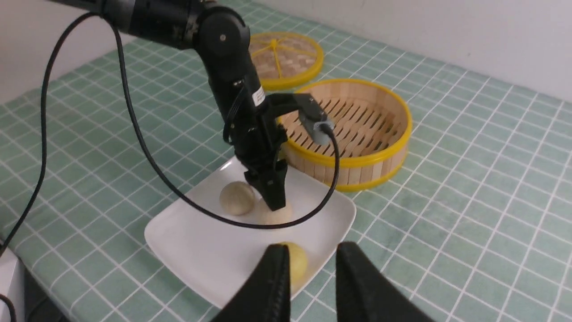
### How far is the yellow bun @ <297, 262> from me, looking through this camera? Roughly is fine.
51 centimetres

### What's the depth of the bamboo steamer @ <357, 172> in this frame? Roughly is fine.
62 centimetres

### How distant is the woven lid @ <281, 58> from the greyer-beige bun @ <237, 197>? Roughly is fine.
45 centimetres

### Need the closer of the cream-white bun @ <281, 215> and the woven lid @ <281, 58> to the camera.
the cream-white bun

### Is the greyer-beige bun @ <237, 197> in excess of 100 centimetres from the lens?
no

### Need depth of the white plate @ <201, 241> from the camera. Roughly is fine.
58 centimetres

